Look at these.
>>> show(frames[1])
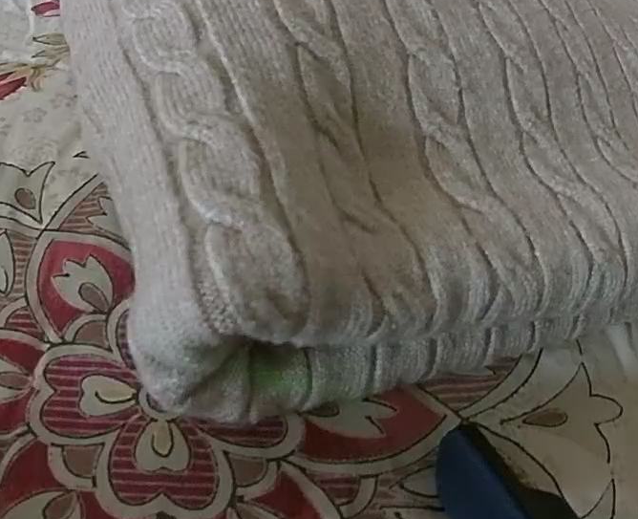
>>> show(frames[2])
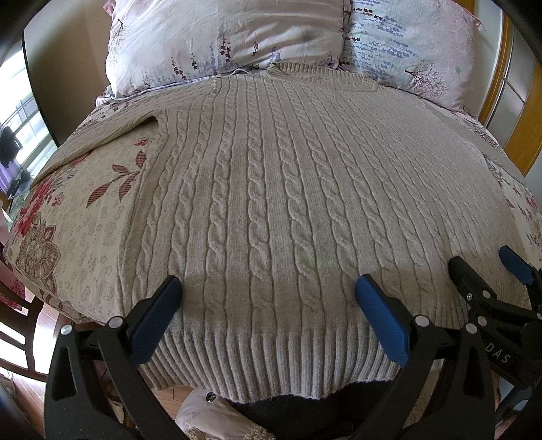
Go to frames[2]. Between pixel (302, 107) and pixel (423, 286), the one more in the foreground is pixel (423, 286).
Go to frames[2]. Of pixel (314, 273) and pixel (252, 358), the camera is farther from pixel (314, 273).
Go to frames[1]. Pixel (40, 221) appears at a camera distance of 14 cm.
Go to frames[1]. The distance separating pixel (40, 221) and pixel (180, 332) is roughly 8 cm.
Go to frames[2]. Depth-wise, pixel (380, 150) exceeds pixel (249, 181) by 3 cm.
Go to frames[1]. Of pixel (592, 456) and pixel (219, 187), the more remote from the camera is pixel (592, 456).
